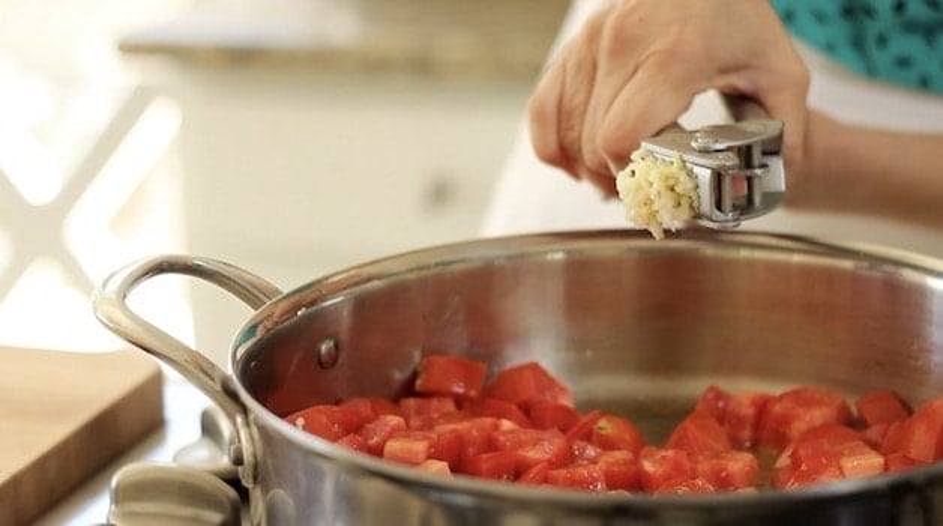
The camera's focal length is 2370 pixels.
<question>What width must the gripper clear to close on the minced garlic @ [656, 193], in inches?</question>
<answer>1.2 inches</answer>
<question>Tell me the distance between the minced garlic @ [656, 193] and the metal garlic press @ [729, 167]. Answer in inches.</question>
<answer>1.2 inches</answer>
